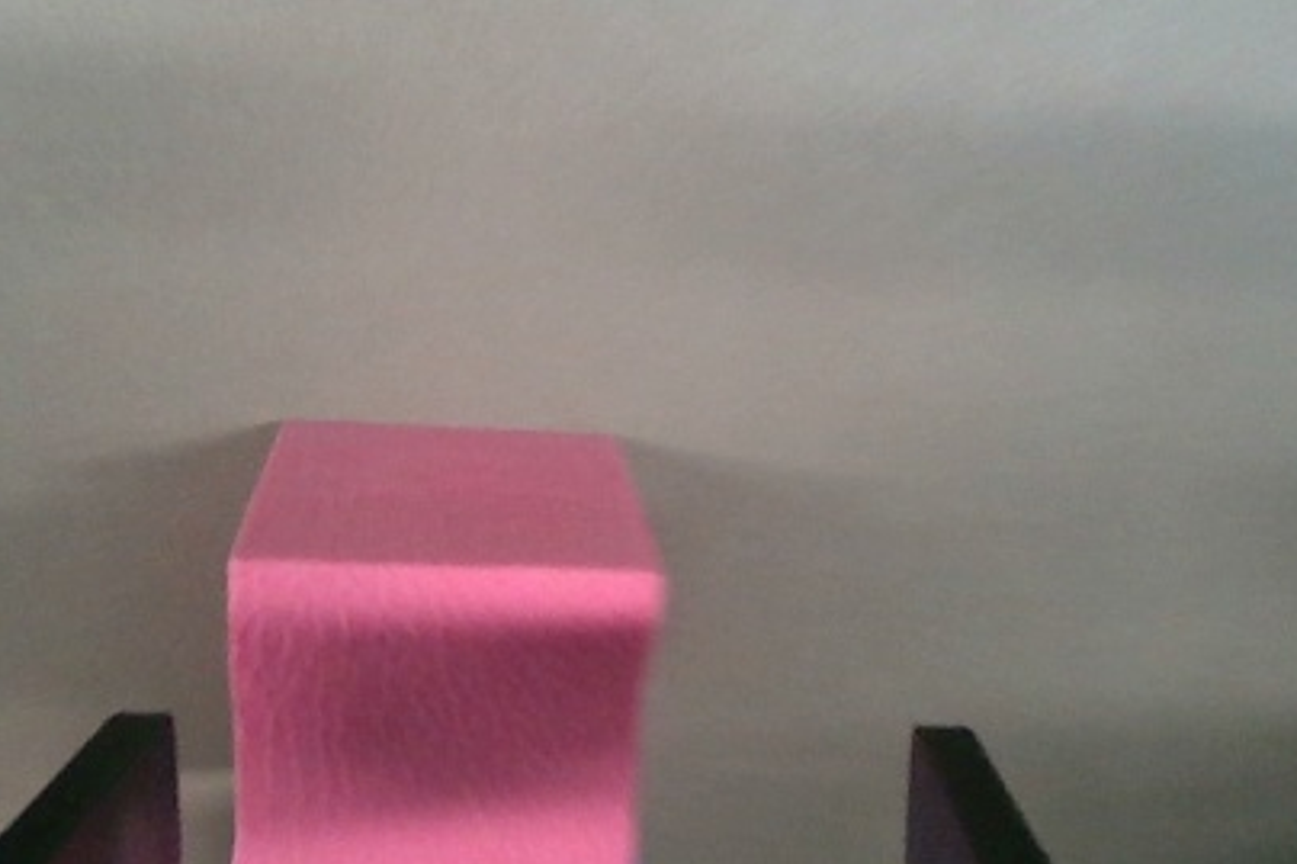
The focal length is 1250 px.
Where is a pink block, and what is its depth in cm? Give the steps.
Position in the image: (444, 592)
Edge pixels: (232, 684), (640, 684)
Size in pixels = 640 - 232 = 408 px
Actual size ≈ 5.5 cm
Depth = focal length · actual size / size in pixels = 1250 · 5.5 / 408 = 16.9 cm
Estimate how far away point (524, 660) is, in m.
0.170
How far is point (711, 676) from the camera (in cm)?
24.5
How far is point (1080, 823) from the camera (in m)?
0.265
